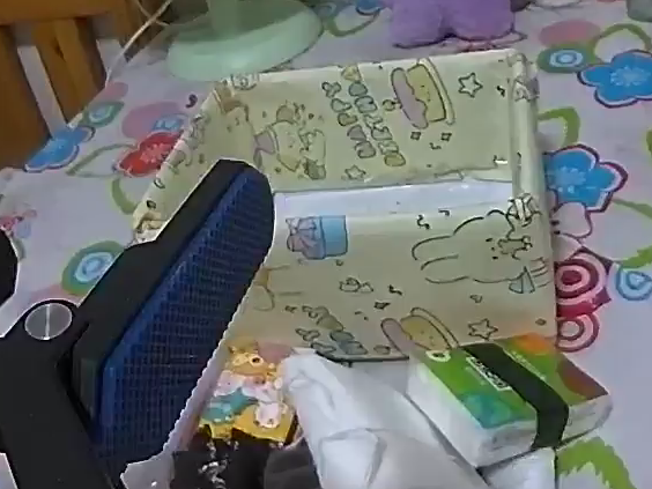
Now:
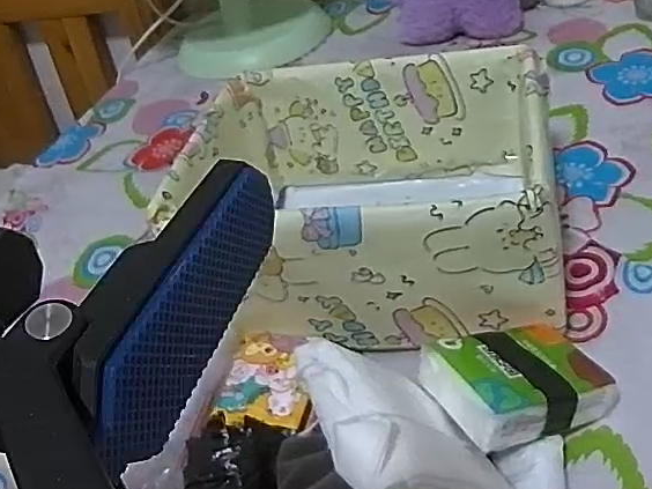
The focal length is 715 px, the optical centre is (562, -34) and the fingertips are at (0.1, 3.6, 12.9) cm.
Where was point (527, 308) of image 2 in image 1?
[517, 317]
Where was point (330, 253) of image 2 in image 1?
[316, 263]
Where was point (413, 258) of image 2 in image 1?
[401, 268]
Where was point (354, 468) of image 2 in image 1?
[340, 485]
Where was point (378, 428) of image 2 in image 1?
[365, 444]
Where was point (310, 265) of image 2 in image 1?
[296, 274]
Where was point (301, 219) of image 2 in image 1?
[287, 228]
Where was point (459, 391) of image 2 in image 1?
[448, 404]
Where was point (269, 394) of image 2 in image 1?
[257, 406]
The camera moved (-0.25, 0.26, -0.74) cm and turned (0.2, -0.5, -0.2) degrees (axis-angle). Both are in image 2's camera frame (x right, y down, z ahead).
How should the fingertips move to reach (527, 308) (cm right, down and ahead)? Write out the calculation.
Match in image 1: (517, 317)
Lens distortion: too large to triangulate
Depth ≈ 30.7 cm
Right of the camera ≈ -1.6 cm
Down from the camera ≈ 16.0 cm
From the fingertips = (right, down, depth) - fingertips = (-1.6, 16.0, 30.7) - (0.1, 3.6, 12.9) = (-1.7, 12.4, 17.8) cm
If I closed now, would that point be between the fingertips? no
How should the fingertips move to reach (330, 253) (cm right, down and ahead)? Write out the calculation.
Match in image 1: (316, 263)
Lens distortion: too large to triangulate
Depth ≈ 29.0 cm
Right of the camera ≈ -10.4 cm
Down from the camera ≈ 12.9 cm
From the fingertips = (right, down, depth) - fingertips = (-10.4, 12.9, 29.0) - (0.1, 3.6, 12.9) = (-10.5, 9.3, 16.1) cm
If I closed now, would that point be between the fingertips? no
